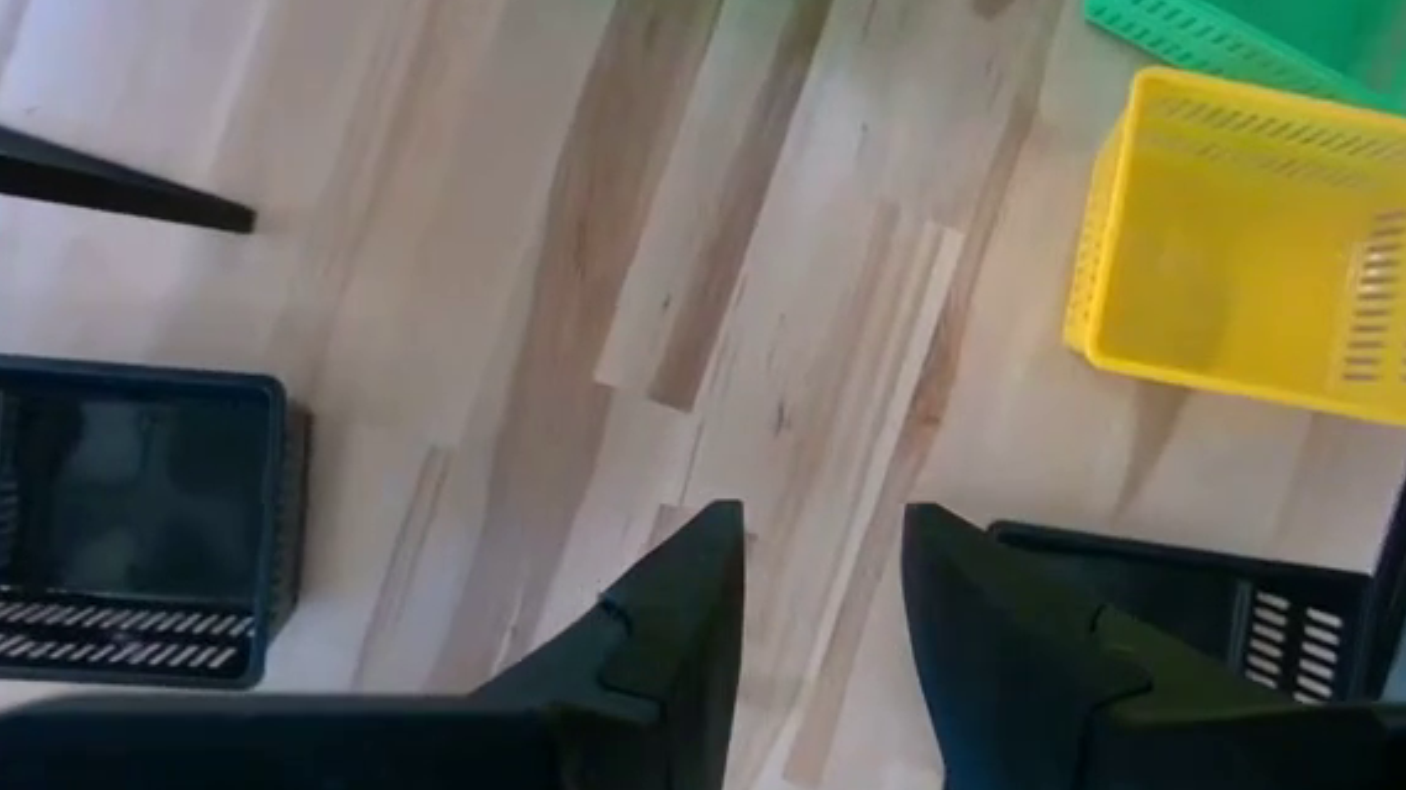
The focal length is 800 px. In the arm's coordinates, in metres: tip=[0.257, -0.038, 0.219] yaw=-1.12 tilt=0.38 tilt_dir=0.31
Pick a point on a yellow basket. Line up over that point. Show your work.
Yellow basket: at (1293, 243)
Going straight down, the gripper lands at: (760, 459)
Gap right in the image ~ 0.240 m
Gap up in the image ~ 0.096 m
Image right, in the arm's axes = (cos(yaw), sin(yaw)) = (cos(-1.12), sin(-1.12)) = (0.436, -0.900)
Image up, in the arm's axes = (-sin(yaw), cos(yaw)) = (0.900, 0.436)
Move = gap right * image right + gap up * image up = 0.240 * (0.436, -0.900) + 0.096 * (0.900, 0.436) = (0.191, -0.174) m
Goal = tip + move = (0.257, -0.038) + (0.191, -0.174) = (0.448, -0.212) m
Length of the move = sqrt(0.191**2 + (-0.174)**2) = 0.258 m
Lined up to begin with (within 0.02 m)? 0.258 >= 0.02, so no
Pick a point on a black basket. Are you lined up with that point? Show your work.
Black basket: at (134, 460)
Going straight down, the gripper lands at: (760, 459)
Gap right in the image ~ -0.260 m
Gap up in the image ~ 0.002 m
Image right, in the arm's axes = (cos(yaw), sin(yaw)) = (cos(-1.12), sin(-1.12)) = (0.436, -0.900)
Image up, in the arm's axes = (-sin(yaw), cos(yaw)) = (0.900, 0.436)
Move = gap right * image right + gap up * image up = -0.260 * (0.436, -0.900) + 0.002 * (0.900, 0.436) = (-0.112, 0.235) m
Goal = tip + move = (0.257, -0.038) + (-0.112, 0.235) = (0.145, 0.197) m
Length of the move = sqrt((-0.112)**2 + 0.235**2) = 0.260 m
Lined up (within 0.02 m)? 0.260 >= 0.02, so no
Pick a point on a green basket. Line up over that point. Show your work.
Green basket: at (1347, 25)
Going straight down, the gripper lands at: (760, 459)
Gap right in the image ~ 0.266 m
Gap up in the image ~ 0.194 m
Image right, in the arm's axes = (cos(yaw), sin(yaw)) = (cos(-1.12), sin(-1.12)) = (0.436, -0.900)
Image up, in the arm's axes = (-sin(yaw), cos(yaw)) = (0.900, 0.436)
Move = gap right * image right + gap up * image up = 0.266 * (0.436, -0.900) + 0.194 * (0.900, 0.436) = (0.291, -0.155) m
Goal = tip + move = (0.257, -0.038) + (0.291, -0.155) = (0.548, -0.193) m
Length of the move = sqrt(0.291**2 + (-0.155)**2) = 0.330 m
Lined up to begin with (within 0.02 m)? 0.330 >= 0.02, so no
